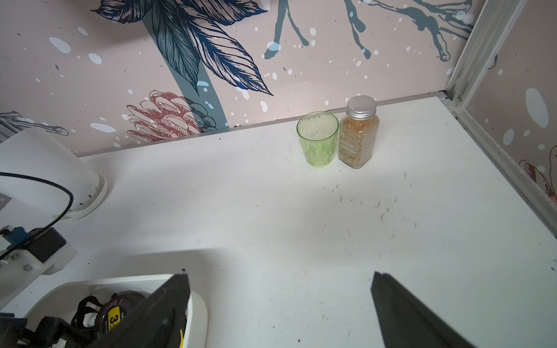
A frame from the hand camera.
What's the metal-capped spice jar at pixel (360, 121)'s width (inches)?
Probably around 2.4 in.
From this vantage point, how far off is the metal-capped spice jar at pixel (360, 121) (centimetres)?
It's about 30.2 cm away.
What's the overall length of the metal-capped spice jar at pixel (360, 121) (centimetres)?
Roughly 11.6 cm at its longest.
